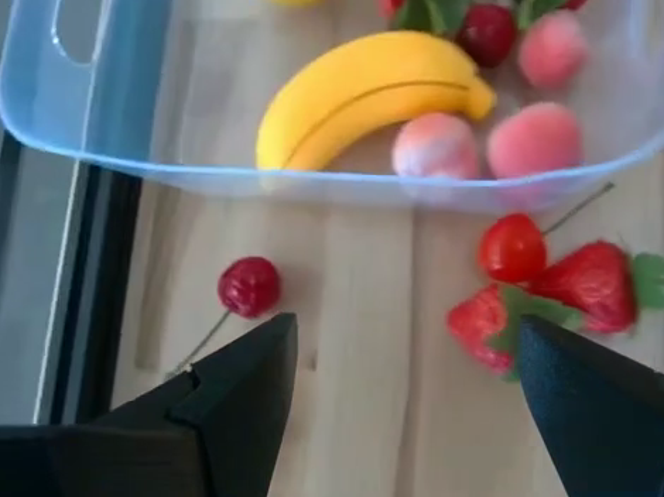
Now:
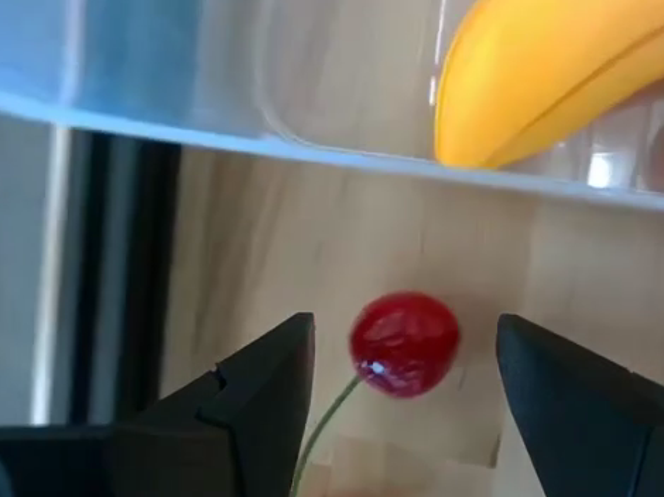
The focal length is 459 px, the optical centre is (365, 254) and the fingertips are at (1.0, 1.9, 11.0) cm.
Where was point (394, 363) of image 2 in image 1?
[240, 295]
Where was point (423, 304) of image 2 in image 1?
[256, 262]
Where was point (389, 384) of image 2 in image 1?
[239, 309]
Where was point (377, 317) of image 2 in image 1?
[232, 272]
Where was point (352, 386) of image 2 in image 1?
[226, 315]
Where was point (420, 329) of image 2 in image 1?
[254, 276]
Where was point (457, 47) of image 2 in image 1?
[264, 117]
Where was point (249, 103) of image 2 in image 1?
[173, 153]
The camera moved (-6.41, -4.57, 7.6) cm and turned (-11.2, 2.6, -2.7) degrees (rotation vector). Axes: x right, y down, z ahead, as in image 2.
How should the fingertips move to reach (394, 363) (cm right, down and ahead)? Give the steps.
Same point in image 1: (240, 295)
Lens distortion: small
Without the rotation = (240, 295) rotated by (11.2, -2.6, 2.7) degrees = (217, 198)
Parallax in x = 217 - 394 = -177 px
Pixels from centre = 217 - 365 = -148 px
Depth = (focal length × move right - pixels from centre × move ahead) / parallax = (459 × (-6.41) - (-148) × 7.6) / (-177) = (-2942.19 - (-1124.8)) / (-177) = -1817.39 / (-177) = 10.3 cm
Right of the camera = (x - centre x) × depth / focal length = (394 - 365) × 10.3 / 459 = 0.7 cm
Down from the camera = (y - centre y) × depth / focal length = (363 - 254) × 10.3 / 459 = 2.4 cm
Offset = (right, down, depth) - fingertips = (0.7, 2.4, 10.3) - (1.0, 1.9, 11.0) = (-0.3, 0.5, -0.7) cm
Would the fingertips close on that exact spot? yes
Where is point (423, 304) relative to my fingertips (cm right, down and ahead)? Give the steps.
Same point in image 1: (256, 262)
Lens distortion: small
Without the rotation = (256, 262) rotated by (11.2, -2.6, 2.7) degrees = (234, 165)
Parallax in x = 234 - 423 = -189 px
Pixels from centre = 234 - 365 = -131 px
Depth = (focal length × move right - pixels from centre × move ahead) / parallax = (459 × (-6.41) - (-131) × 7.6) / (-189) = (-2942.19 - (-995.6)) / (-189) = -1946.59 / (-189) = 10.3 cm
Right of the camera = (x - centre x) × depth / focal length = (423 - 365) × 10.3 / 459 = 1.3 cm
Down from the camera = (y - centre y) × depth / focal length = (304 - 254) × 10.3 / 459 = 1.1 cm
Offset = (right, down, depth) - fingertips = (1.3, 1.1, 10.3) - (1.0, 1.9, 11.0) = (0.3, -0.8, -0.7) cm
Would the fingertips close on that exact spot? yes
